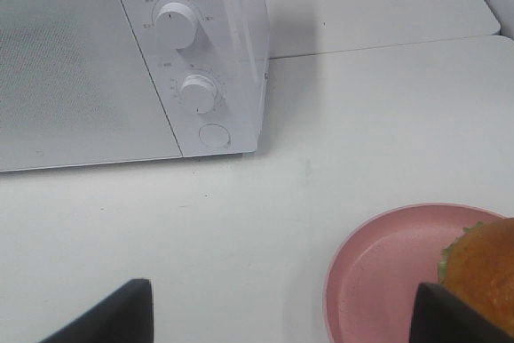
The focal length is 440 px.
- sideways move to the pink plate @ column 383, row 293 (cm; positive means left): -9.1
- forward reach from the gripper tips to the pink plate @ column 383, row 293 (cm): 23.1
